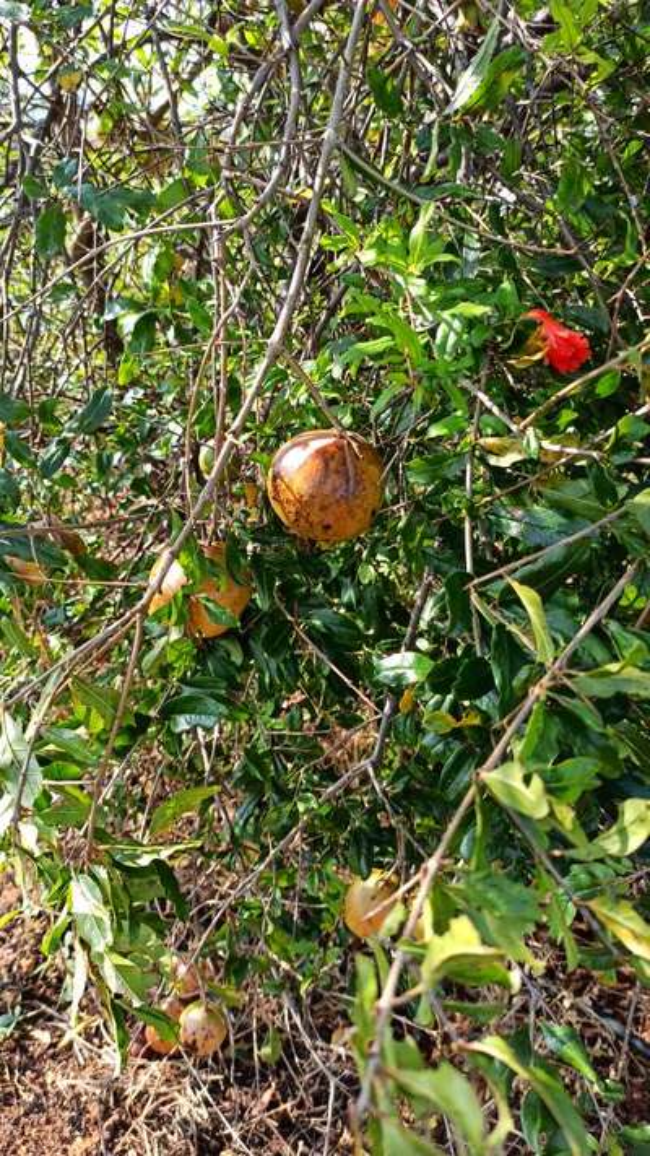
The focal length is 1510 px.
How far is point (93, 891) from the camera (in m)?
0.930
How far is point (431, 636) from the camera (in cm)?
114.9
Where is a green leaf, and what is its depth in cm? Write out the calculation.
Pixel: (475, 70)
Opposite edges: (450, 114), (499, 21)
Size in the image = √((499 - 450)² + (114 - 21)²) = 105 px
True size ≈ 7.4 cm
Depth = focal length · true size / size in the image = 1510 · 7.4 / 105 = 106.4 cm
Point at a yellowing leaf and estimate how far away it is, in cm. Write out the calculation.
Pixel: (463, 956)
Opposite edges: (428, 945), (509, 973)
Size in the image = √((509 - 428)² + (973 - 945)²) = 86 px
True size ≈ 4.0 cm
Depth = focal length · true size / size in the image = 1510 · 4.0 / 86 = 70.2 cm
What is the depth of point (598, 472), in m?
0.961
